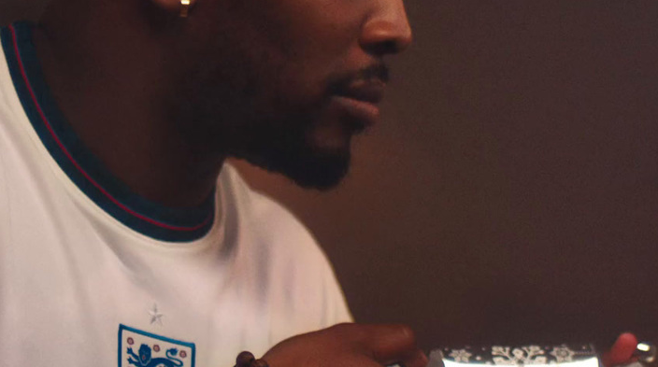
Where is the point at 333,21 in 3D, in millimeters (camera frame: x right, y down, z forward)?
(5, -140, 1006)

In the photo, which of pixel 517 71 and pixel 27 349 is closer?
pixel 27 349

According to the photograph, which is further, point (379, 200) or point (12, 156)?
point (379, 200)

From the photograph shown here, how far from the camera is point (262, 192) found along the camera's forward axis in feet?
4.32

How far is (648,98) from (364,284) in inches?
16.0

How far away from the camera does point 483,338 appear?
1303 mm

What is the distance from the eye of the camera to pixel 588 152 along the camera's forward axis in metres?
1.32

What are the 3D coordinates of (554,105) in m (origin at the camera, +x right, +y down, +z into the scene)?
(0.27, -0.09, 1.32)

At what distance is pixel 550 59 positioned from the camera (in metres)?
1.33

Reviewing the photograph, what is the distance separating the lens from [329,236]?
132 cm

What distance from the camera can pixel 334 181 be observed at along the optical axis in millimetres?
1086

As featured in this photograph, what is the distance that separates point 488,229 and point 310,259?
0.22 meters

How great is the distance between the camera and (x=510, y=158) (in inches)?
51.8

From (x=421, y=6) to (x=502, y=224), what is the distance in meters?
0.27

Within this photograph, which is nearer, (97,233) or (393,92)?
(97,233)

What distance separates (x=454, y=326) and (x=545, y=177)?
0.21m

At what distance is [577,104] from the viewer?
133 centimetres

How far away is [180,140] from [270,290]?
7.2 inches

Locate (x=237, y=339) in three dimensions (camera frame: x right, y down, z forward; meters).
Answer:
(-0.08, 0.15, 1.07)

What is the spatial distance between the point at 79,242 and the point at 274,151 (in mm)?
193

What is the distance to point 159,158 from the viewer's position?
1.05 meters
